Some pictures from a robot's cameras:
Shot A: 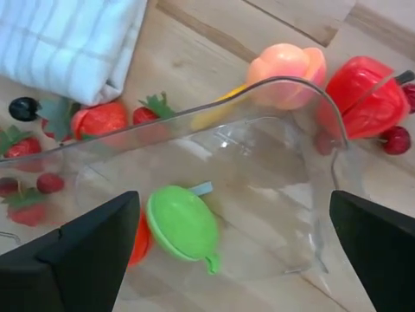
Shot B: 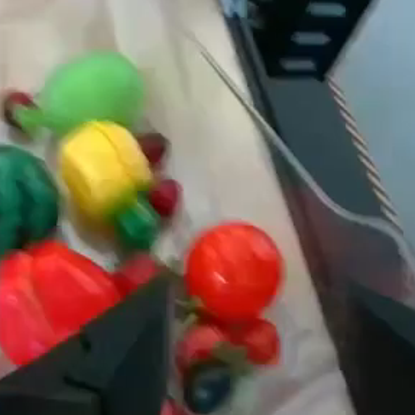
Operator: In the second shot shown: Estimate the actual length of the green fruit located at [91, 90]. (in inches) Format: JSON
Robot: {"value_in": 2.6}
